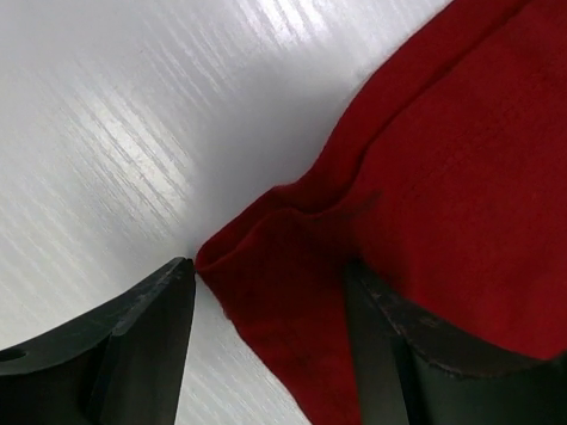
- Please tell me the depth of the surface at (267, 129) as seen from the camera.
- Depth: 14.1 cm.
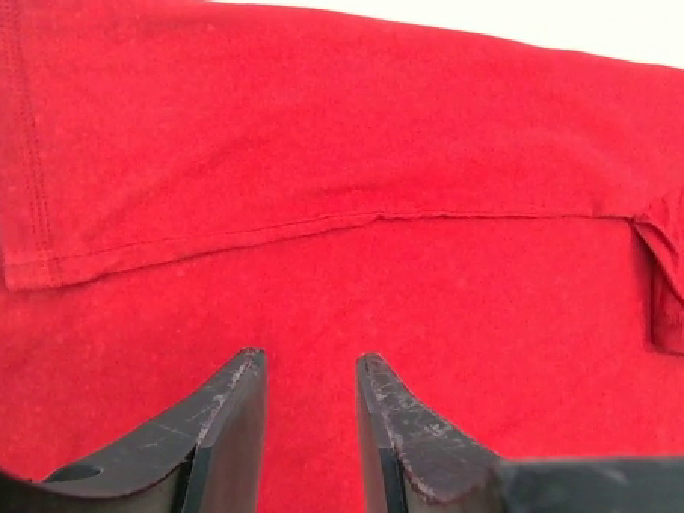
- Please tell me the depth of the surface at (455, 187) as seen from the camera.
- Depth: 36.2 cm.
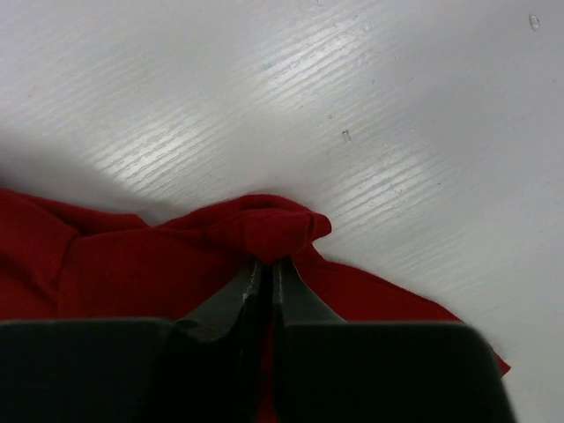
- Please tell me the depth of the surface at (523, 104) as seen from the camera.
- Depth: 15.3 cm.
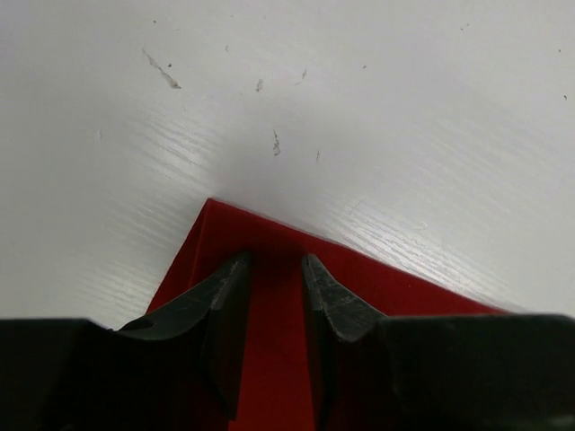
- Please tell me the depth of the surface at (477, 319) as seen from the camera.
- Depth: 3.5 cm.
